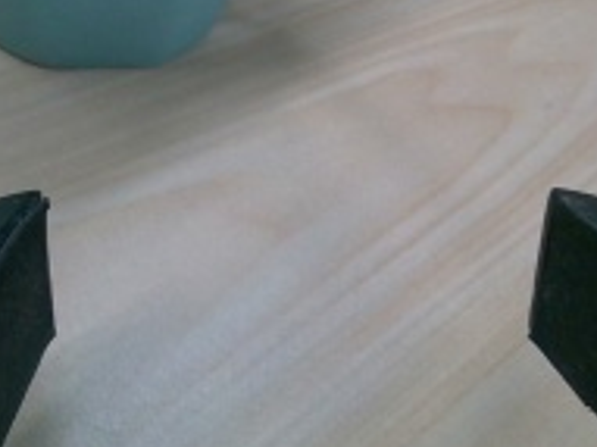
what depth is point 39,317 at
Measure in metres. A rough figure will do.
0.09 metres
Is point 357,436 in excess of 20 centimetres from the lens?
Nope
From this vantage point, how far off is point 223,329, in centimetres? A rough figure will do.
14 centimetres
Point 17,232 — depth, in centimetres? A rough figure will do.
8 centimetres
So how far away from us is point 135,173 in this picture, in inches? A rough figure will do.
6 inches
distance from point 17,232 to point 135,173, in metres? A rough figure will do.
0.07 metres
